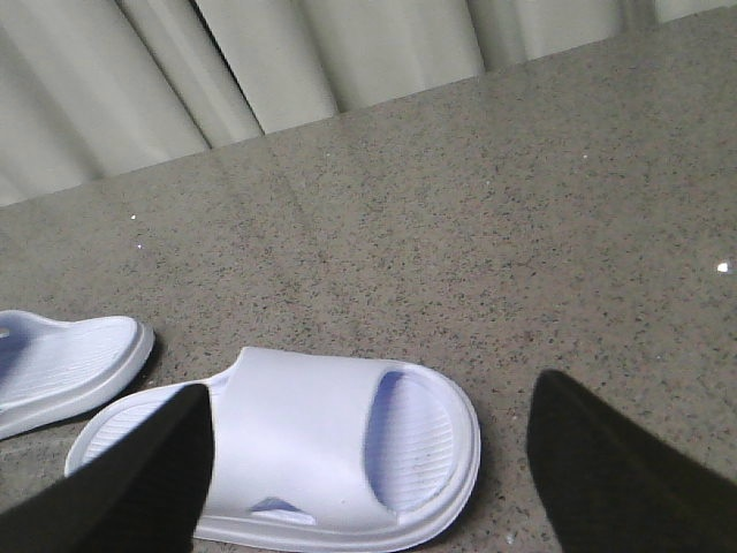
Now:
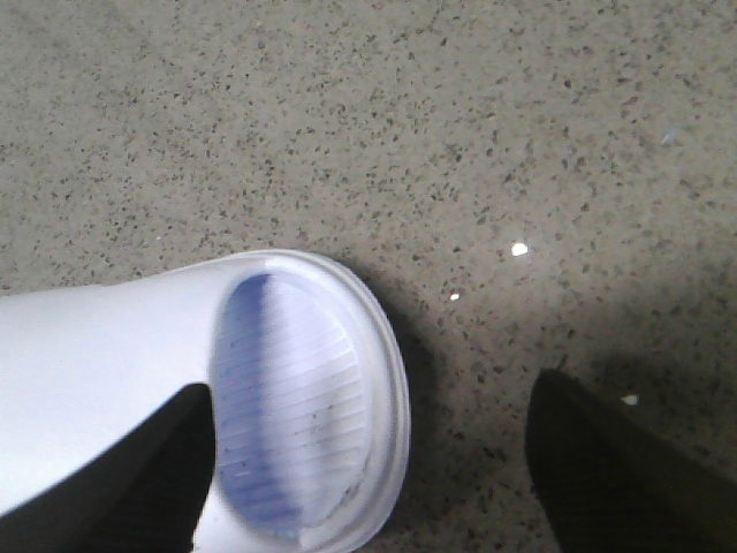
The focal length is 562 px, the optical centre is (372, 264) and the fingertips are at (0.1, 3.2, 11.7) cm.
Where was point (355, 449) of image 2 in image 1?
[441, 476]
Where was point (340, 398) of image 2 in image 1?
[436, 450]
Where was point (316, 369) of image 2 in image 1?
[422, 434]
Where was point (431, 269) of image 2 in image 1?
[502, 398]
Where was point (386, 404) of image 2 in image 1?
[466, 452]
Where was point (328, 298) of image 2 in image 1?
[439, 392]
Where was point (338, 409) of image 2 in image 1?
[433, 456]
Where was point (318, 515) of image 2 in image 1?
[413, 507]
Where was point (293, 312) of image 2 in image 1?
[413, 399]
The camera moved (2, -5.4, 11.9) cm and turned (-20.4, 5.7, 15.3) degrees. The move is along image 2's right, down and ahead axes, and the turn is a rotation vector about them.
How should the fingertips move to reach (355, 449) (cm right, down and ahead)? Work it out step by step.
In image 1: (441, 476)
Lens distortion: small
Corrected for the turn = (441, 476) rotated by (20.4, -5.7, -15.3) degrees = (406, 251)
Parallax in y = 251 - 449 = -198 px
Pixels from centre = 251 - 264 = -13 px
Depth = (focal length * move down - pixels from centre * move ahead) / parallax = (562 * (-5.4) - (-13) * 11.9) / (-198) = (-3034.8 - (-154.7)) / (-198) = -2880.1 / (-198) = 14.5 cm
Right of the camera = (x - centre x) * depth / focal length = (355 - 372) * 14.5 / 562 = -0.4 cm
Down from the camera = (y - centre y) * depth / focal length = (449 - 264) * 14.5 / 562 = 4.8 cm
From the fingertips = (right, down, depth) - fingertips = (-0.4, 4.8, 14.5) - (0.1, 3.2, 11.7) = (-0.5, 1.6, 2.8) cm
Would closing now pinch that exact spot? no
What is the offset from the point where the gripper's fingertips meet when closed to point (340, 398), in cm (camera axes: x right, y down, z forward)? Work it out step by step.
In image 1: (436, 450)
Lens distortion: small
Corrected for the turn = (436, 450) rotated by (20.4, -5.7, -15.3) degrees = (397, 230)
Parallax in y = 230 - 398 = -168 px
Pixels from centre = 230 - 264 = -34 px
Depth = (focal length * move down - pixels from centre * move ahead) / parallax = (562 * (-5.4) - (-34) * 11.9) / (-168) = (-3034.8 - (-404.6)) / (-168) = -2630.2 / (-168) = 15.7 cm
Right of the camera = (x - centre x) * depth / focal length = (340 - 372) * 15.7 / 562 = -0.9 cm
Down from the camera = (y - centre y) * depth / focal length = (398 - 264) * 15.7 / 562 = 3.7 cm
From the fingertips = (right, down, depth) - fingertips = (-0.9, 3.7, 15.7) - (0.1, 3.2, 11.7) = (-1.0, 0.5, 4.0) cm
Would closing now pinch that exact spot? no
